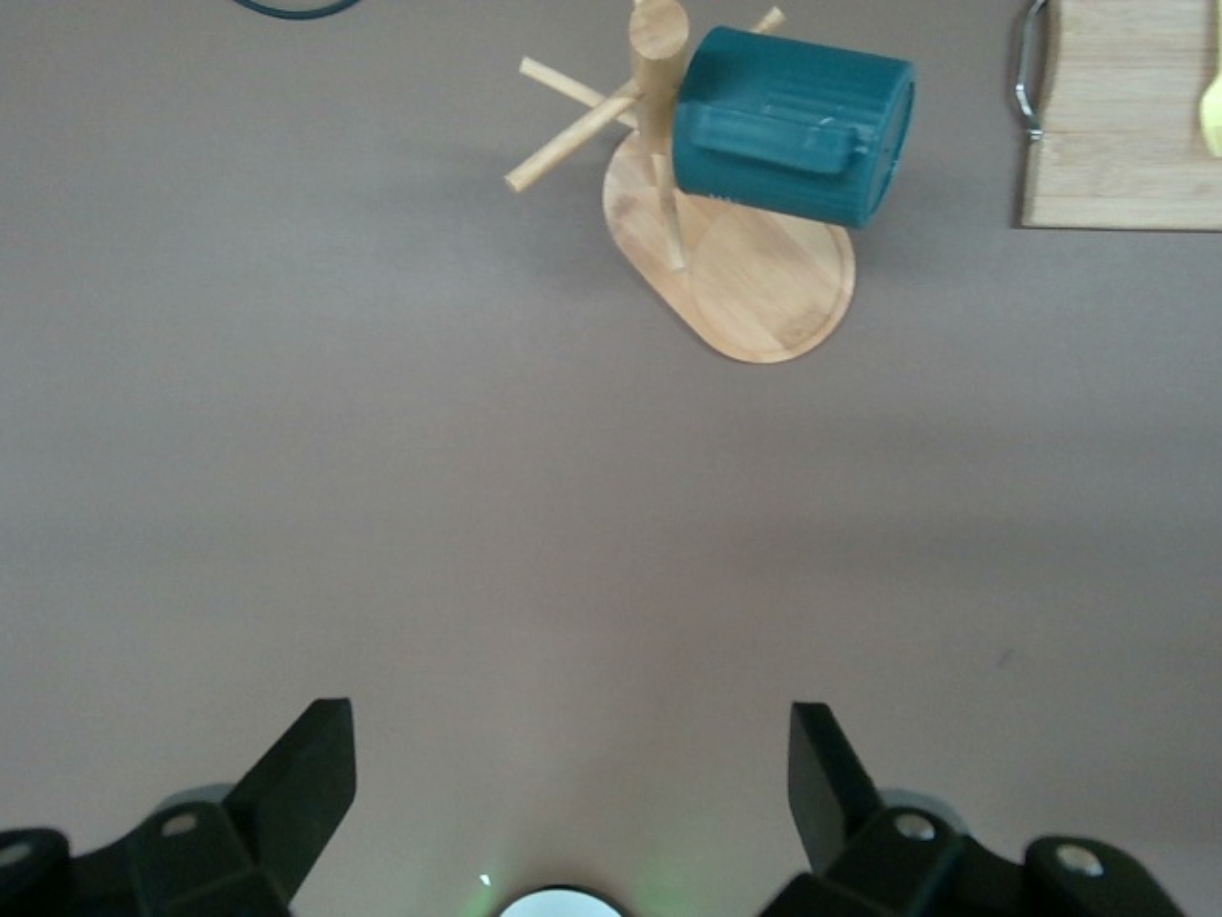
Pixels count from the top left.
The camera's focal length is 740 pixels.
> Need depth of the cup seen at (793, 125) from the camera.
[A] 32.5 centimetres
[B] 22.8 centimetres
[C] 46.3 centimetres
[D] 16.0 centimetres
[A] 32.5 centimetres
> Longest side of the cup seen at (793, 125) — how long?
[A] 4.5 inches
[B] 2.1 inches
[A] 4.5 inches
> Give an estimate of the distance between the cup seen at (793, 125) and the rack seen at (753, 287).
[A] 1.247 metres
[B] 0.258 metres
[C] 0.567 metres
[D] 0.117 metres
[B] 0.258 metres
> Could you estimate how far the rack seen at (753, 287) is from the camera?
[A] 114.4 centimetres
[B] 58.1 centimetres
[B] 58.1 centimetres
